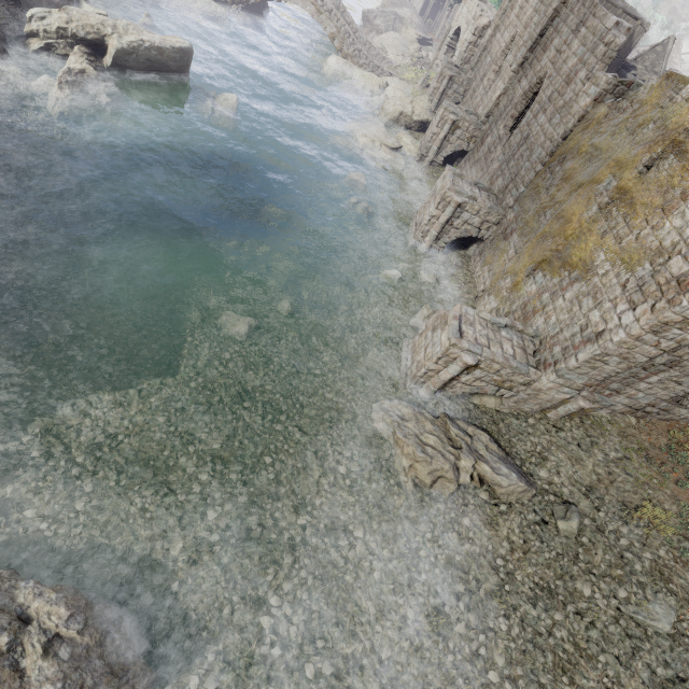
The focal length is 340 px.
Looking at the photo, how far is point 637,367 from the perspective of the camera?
1027cm

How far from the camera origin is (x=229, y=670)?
719 centimetres

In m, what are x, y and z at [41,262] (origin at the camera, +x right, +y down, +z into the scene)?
(-10.12, -2.75, 11.51)

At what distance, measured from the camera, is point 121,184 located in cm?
1546

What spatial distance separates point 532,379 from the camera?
11.2m

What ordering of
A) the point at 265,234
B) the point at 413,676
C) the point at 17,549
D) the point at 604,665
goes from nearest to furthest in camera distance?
the point at 17,549
the point at 413,676
the point at 604,665
the point at 265,234

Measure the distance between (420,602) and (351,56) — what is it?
4130 centimetres

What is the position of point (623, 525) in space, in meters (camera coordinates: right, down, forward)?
(8.30, 5.39, 10.23)

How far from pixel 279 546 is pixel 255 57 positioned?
120 feet

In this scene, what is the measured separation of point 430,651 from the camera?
319 inches

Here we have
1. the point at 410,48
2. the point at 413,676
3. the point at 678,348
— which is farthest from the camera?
the point at 410,48

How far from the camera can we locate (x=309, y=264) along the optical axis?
53.5ft

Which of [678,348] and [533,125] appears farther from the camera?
[533,125]

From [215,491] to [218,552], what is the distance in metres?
1.44

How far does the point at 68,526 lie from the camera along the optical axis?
7.77m

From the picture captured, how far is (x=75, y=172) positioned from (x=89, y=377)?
1017 cm

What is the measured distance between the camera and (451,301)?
16.3 meters

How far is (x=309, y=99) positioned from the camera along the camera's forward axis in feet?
92.0

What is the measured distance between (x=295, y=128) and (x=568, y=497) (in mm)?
26460

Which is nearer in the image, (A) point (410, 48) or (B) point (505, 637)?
(B) point (505, 637)

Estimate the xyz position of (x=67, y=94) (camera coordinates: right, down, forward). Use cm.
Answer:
(-1242, -1122, 1544)

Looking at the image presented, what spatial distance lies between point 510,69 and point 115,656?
2965 centimetres

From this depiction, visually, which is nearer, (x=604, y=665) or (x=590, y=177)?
(x=604, y=665)
